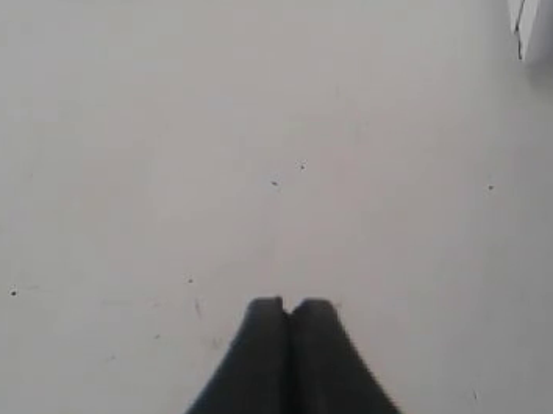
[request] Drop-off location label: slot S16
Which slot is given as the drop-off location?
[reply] The drop-off location is slot S16.
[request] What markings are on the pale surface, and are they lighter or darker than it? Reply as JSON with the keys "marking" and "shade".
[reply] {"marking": "small scattered specks", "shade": "darker"}
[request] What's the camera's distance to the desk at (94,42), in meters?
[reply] 0.394
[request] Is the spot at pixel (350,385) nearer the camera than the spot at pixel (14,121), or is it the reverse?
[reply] spot at pixel (350,385)
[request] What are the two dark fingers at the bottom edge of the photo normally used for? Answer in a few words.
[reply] gripping and holding objects
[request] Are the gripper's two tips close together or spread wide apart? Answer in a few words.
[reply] close together
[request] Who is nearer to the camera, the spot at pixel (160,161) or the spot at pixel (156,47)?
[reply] spot at pixel (160,161)
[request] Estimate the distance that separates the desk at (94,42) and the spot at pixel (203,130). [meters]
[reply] 0.093
